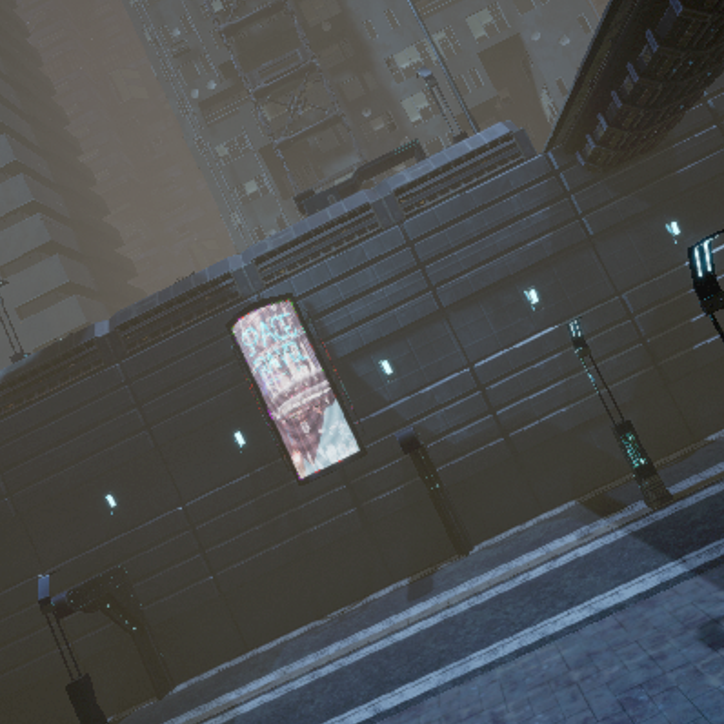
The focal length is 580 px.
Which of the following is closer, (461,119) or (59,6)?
(461,119)

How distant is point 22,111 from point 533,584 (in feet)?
158

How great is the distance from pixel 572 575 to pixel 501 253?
12.0 m

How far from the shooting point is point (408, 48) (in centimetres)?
3759

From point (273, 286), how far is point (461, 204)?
7.70m

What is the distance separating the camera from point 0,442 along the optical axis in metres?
23.1

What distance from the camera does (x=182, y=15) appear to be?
39.4 meters

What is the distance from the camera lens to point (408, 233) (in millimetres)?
21980

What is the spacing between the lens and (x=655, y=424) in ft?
67.3

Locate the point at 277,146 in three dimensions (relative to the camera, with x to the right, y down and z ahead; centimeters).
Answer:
(-487, -1264, 3490)

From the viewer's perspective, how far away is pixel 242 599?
21.6 meters

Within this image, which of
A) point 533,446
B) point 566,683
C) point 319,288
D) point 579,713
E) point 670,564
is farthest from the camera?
point 319,288

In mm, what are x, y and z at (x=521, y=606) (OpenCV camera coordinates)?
(3817, 5836, 13533)

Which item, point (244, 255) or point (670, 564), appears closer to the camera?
point (670, 564)

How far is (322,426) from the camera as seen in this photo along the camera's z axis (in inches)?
870

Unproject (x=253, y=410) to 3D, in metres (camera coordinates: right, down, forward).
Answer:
(-4.04, 1.85, 22.23)

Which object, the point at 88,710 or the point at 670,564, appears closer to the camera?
the point at 670,564

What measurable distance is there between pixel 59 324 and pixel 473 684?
1414 inches

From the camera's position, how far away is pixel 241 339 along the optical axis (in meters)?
22.3

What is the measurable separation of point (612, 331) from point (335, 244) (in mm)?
10860

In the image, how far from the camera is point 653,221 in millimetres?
21151

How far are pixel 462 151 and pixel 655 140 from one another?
6.81m

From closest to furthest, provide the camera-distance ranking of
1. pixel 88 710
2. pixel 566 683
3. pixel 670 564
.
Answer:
1. pixel 566 683
2. pixel 670 564
3. pixel 88 710
